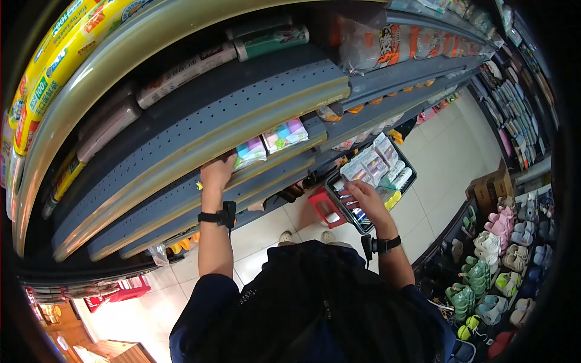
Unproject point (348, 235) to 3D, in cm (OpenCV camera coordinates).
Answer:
(53.5, 50.5, 138.8)

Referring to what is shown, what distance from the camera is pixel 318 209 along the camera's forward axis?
1413 millimetres

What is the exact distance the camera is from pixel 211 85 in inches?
14.81

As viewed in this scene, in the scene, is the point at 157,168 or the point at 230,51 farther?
the point at 230,51

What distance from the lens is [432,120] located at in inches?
62.73

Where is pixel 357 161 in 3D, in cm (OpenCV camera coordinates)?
(37.1, -5.9, 86.3)

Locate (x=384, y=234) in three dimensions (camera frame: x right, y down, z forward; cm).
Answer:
(25.7, 15.4, 39.9)

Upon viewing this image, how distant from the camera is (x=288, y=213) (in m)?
1.497

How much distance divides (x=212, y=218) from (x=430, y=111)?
2394mm

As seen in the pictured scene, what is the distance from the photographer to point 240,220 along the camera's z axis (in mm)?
1352

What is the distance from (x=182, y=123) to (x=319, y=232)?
136.9 cm

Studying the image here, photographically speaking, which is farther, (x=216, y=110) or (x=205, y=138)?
(x=216, y=110)

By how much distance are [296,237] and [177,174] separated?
49.53 inches

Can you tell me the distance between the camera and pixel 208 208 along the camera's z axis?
0.396m

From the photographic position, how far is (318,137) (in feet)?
1.877

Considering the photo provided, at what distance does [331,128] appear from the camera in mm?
756

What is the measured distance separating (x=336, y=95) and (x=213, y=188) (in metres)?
0.335

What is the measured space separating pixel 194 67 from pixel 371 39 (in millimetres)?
429

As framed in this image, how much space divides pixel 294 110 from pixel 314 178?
3.233 ft

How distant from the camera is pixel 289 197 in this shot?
1358 millimetres
